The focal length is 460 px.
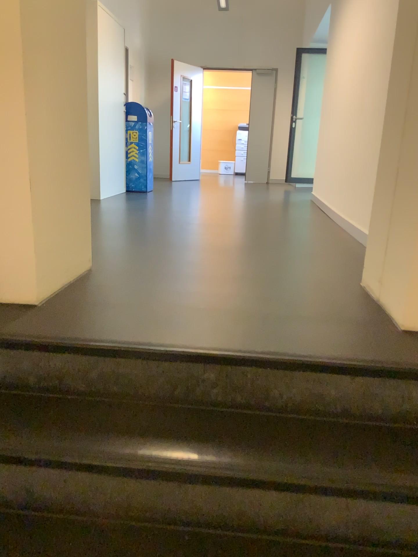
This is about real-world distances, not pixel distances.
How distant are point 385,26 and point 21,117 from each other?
280cm

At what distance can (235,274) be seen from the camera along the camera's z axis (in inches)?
83.2

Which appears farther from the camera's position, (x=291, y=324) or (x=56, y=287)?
(x=56, y=287)

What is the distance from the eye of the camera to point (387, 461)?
112 cm

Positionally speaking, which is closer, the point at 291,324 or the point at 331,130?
the point at 291,324

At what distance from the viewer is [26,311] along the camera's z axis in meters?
1.54

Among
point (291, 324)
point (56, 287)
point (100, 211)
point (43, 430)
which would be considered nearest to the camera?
point (43, 430)

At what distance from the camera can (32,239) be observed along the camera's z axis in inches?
62.0

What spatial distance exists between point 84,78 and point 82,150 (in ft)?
0.96

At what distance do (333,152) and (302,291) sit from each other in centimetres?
233

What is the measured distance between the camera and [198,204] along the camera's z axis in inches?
182

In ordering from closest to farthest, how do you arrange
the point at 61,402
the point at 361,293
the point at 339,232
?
the point at 61,402
the point at 361,293
the point at 339,232

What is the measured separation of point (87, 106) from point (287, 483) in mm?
1716

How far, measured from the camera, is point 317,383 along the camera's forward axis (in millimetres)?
1287

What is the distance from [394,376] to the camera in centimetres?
127

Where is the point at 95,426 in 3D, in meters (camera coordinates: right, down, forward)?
(-0.29, 0.40, 1.20)

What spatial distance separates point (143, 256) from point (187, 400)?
1.18 meters

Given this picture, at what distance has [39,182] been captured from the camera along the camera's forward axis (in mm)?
1576

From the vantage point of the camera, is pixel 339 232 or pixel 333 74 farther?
pixel 333 74

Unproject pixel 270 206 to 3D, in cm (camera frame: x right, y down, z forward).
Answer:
(63, -67, 469)

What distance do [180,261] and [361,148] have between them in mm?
1886

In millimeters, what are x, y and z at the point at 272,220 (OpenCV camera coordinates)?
(527, -434, 3814)

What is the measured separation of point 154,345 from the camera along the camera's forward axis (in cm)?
132
